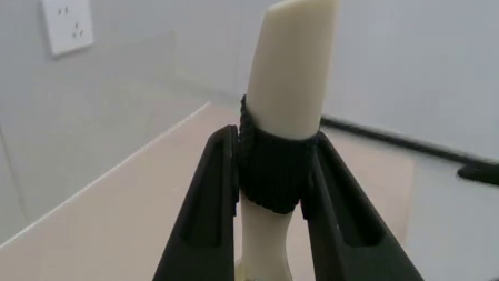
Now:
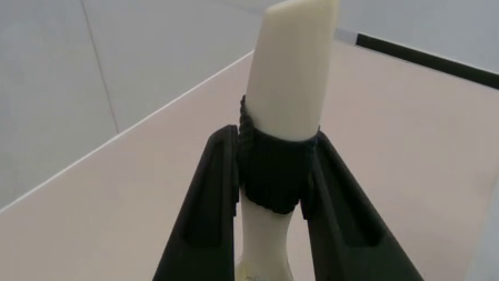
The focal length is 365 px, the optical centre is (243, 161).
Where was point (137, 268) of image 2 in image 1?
out of view
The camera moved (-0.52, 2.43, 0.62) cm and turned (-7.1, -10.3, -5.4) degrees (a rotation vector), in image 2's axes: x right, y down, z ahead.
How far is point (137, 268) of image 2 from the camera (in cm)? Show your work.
In image 1: out of view, so can't triangulate
Estimated depth: about 50.2 cm
